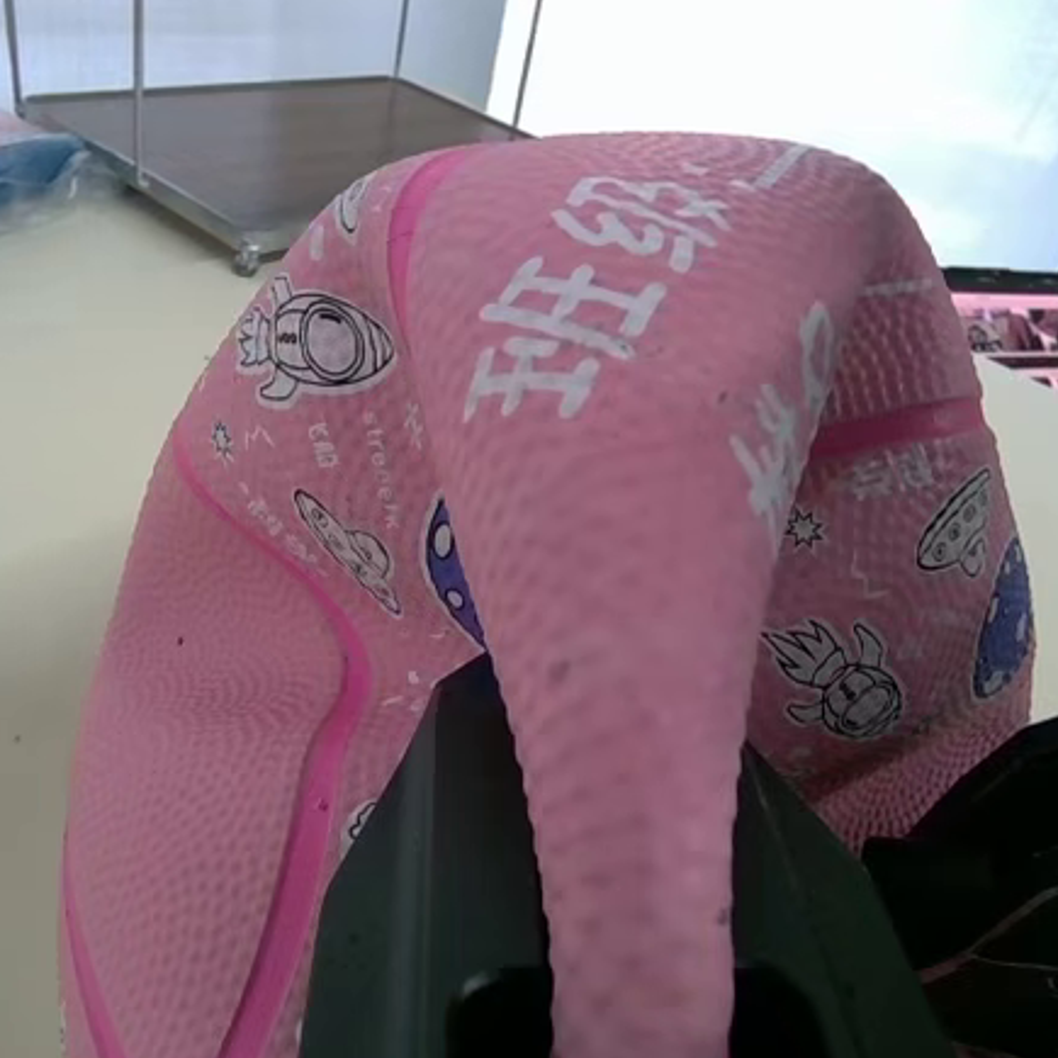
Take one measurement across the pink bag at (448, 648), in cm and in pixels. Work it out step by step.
True size ~ 12.5 cm
Edges: (102, 652), (1031, 642)
Apparent size = sqrt((1031 - 102)**2 + (652 - 642)**2) = 929 px
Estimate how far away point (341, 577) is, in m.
0.123
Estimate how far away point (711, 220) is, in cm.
7.6
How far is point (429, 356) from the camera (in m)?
0.074
